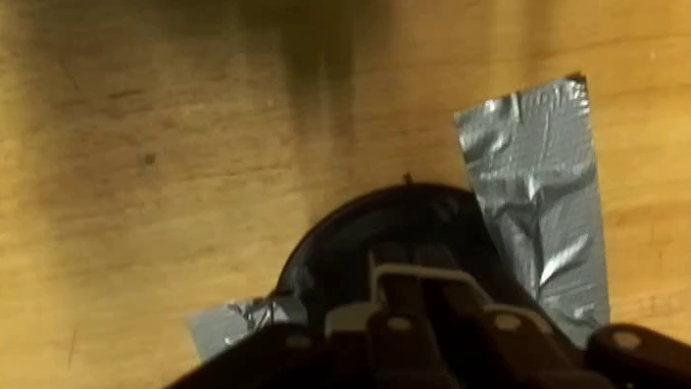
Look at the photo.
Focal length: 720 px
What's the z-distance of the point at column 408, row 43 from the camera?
approx. 0.242 meters
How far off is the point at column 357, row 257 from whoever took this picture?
approx. 0.257 meters
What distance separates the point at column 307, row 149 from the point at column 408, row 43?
approx. 0.049 meters
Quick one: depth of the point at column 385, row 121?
approx. 0.252 meters
